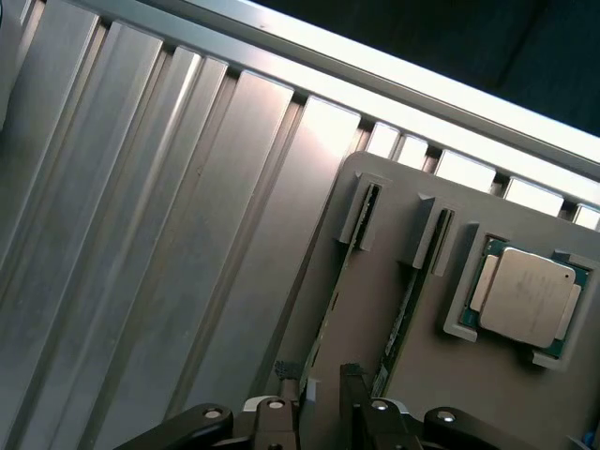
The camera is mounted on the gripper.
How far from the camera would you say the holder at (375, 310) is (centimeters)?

Depth: 19.5 cm.

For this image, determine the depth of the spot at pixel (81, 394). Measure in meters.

It's 0.206 m away.

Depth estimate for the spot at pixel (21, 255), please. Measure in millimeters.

208 mm, roughly.

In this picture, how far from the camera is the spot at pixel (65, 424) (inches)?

8.1 in, roughly.

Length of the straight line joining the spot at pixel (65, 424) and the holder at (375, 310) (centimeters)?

Just about 18.5 cm.

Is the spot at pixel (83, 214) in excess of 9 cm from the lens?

Yes

